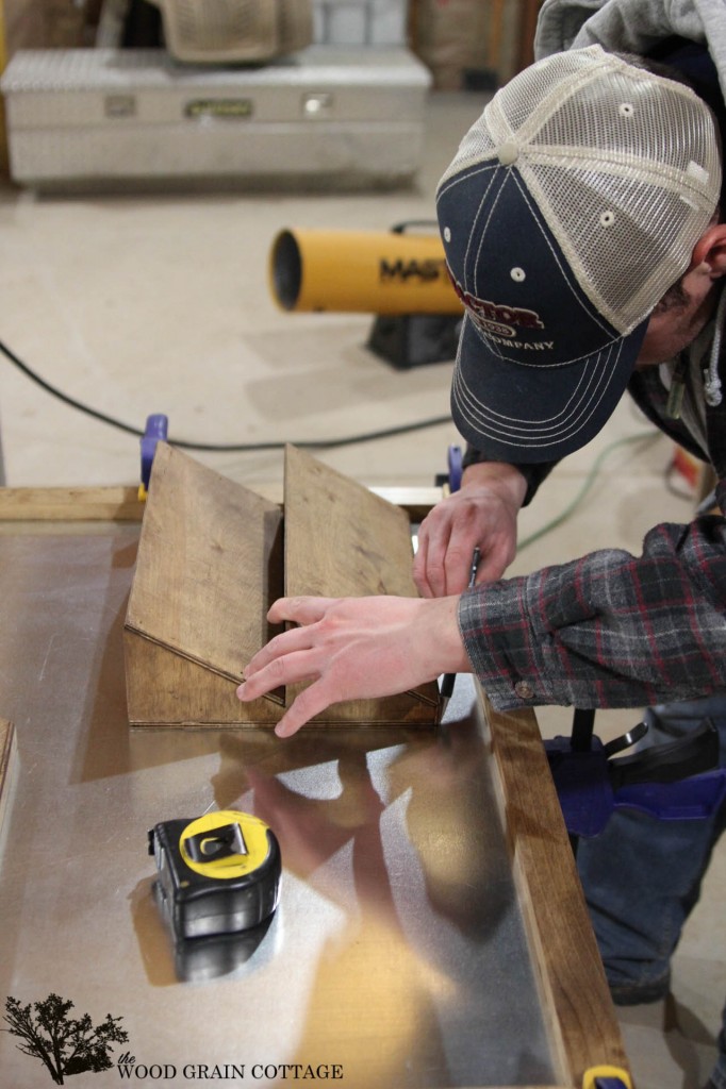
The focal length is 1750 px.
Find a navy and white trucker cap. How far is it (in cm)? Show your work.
Pixel: (567, 241)
Edge pixels: (505, 457), (623, 59)
Size in pixels = sqrt((623 - 505)**2 + (457 - 59)**2) = 415 px
True size ~ 27.3 cm
Depth = focal length * true size / size in pixels = 1750 * 27.3 / 415 = 115.1 cm
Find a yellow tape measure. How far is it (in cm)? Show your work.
Pixel: (216, 872)
Edge pixels: (158, 875), (280, 869)
Size in pixels = sqrt((280 - 158)**2 + (875 - 869)**2) = 122 px
True size ~ 7.6 cm
Depth = focal length * true size / size in pixels = 1750 * 7.6 / 122 = 109.0 cm
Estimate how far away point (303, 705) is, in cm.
119.7
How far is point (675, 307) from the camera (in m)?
1.193
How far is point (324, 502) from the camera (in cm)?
139.3
